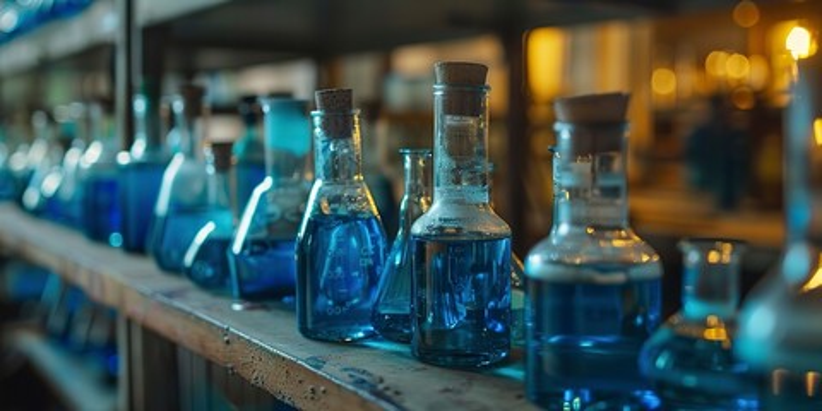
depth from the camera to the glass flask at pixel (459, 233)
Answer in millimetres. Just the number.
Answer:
780
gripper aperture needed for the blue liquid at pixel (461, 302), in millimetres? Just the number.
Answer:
56
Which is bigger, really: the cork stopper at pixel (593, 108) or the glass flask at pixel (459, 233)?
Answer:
glass flask
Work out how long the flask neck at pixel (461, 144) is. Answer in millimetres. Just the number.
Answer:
69
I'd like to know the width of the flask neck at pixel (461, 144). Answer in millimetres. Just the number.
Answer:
31
